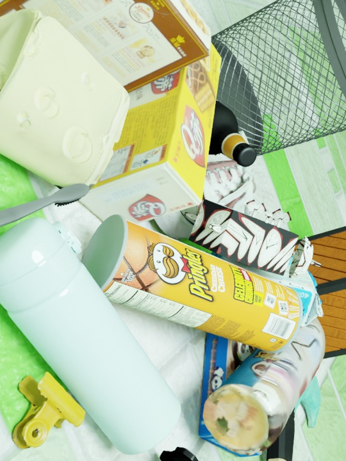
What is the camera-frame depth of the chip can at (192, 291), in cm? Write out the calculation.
Edge pixels: (88, 247), (293, 334)
Actual size parallel to the image plane ≈ 21.8 cm
Apparent size = √((293 - 88)² + (334 - 247)²) = 223 px
Focal length ≈ 590 px
Distance from the camera = focal length · actual size / apparent size = 590 · 21.8 / 223 = 57.7 cm
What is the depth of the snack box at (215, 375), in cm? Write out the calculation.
Edge pixels: (231, 340), (207, 441)
Actual size parallel to the image plane ≈ 12.2 cm
Apparent size = √((231 - 207)² + (441 - 340)²) = 104 px
Distance from the camera = focal length · actual size / apparent size = 590 · 12.2 / 104 = 69.2 cm
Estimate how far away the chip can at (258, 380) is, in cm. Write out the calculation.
Edge pixels: (204, 425), (325, 340)
Actual size parallel to the image plane ≈ 16.7 cm
Apparent size = √((325 - 204)² + (425 - 340)²) = 148 px
Distance from the camera = focal length · actual size / apparent size = 590 · 16.7 / 148 = 66.6 cm
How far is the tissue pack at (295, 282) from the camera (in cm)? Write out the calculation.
Edge pixels: (246, 266), (304, 325)
Actual size parallel to the image plane ≈ 10.1 cm
Apparent size = √((304 - 246)² + (325 - 266)²) = 83 px
Distance from the camera = focal length · actual size / apparent size = 590 · 10.1 / 83 = 71.8 cm
